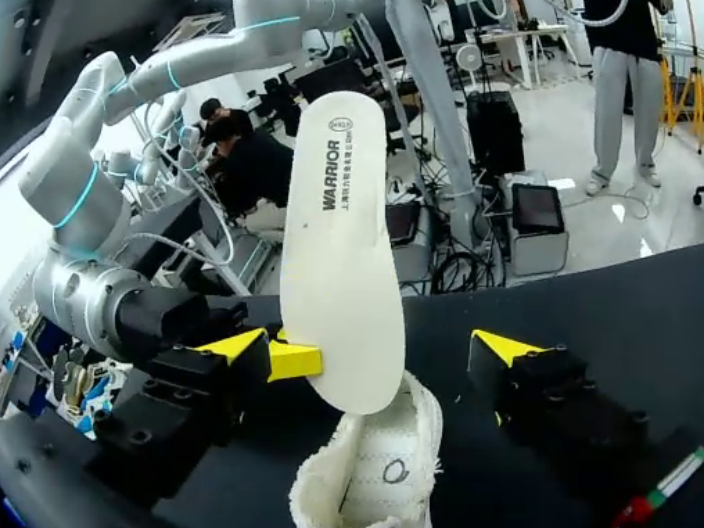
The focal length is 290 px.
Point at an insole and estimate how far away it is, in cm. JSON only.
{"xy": [338, 287], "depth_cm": 19.4}
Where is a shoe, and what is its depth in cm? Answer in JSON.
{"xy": [595, 186], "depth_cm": 136.0}
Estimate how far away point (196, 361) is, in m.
0.067
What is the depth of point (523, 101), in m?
2.788
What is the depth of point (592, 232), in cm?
119.8
